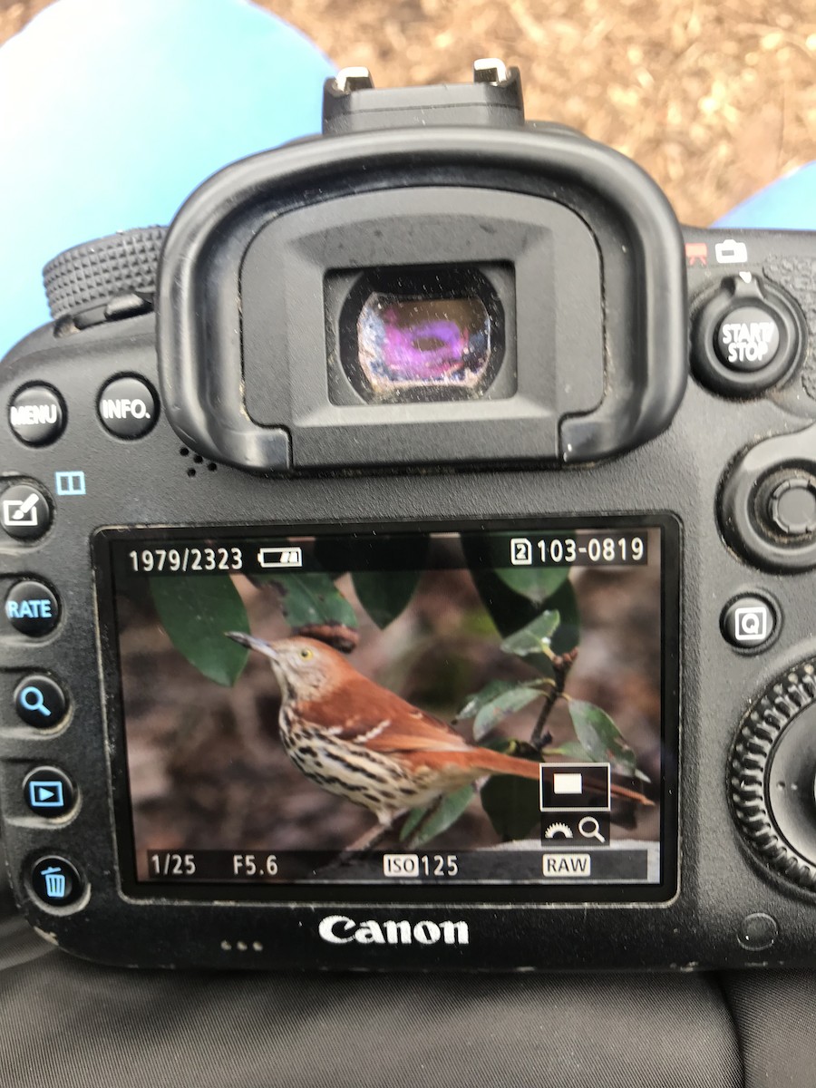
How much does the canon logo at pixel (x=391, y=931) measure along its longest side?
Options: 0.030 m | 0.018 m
0.018 m
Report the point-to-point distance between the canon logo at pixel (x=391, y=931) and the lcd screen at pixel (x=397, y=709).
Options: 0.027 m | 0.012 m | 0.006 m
0.027 m
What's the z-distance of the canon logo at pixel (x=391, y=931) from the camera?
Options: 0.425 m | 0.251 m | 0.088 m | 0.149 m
0.149 m
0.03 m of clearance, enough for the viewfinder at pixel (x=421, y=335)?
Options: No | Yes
Yes
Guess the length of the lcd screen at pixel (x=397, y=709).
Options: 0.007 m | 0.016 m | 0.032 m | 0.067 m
0.067 m
